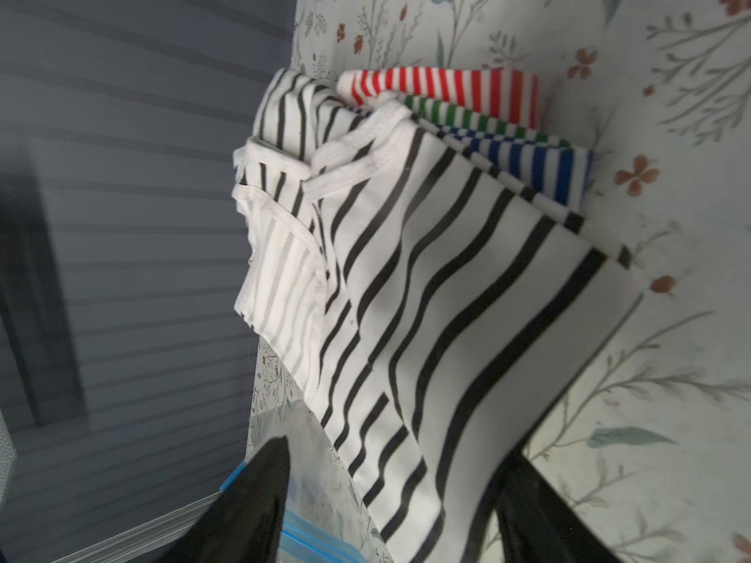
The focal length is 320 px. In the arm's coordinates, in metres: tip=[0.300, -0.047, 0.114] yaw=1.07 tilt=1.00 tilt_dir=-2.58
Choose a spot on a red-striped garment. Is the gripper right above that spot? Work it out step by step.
Red-striped garment: pixel (497, 92)
Where the gripper would land: (563, 380)
Gap right in the image ≈ -0.019 m
Gap up in the image ≈ 0.129 m
Image right, in the arm's axes = (cos(yaw), sin(yaw)) = (cos(1.07), sin(1.07)) = (0.480, 0.877)
Image up, in the arm's axes = (-sin(yaw), cos(yaw)) = (-0.877, 0.480)
Move = gap right * image right + gap up * image up = -0.019 * (0.480, 0.877) + 0.129 * (-0.877, 0.480) = (-0.122, 0.045) m
New position = tip + move = (0.300, -0.047) + (-0.122, 0.045) = (0.178, -0.002) m
Length of the move = sqrt((-0.122)^2 + 0.045^2) = 0.130 m
Lined up (within 0.02 m)? 0.130 >= 0.02, so no
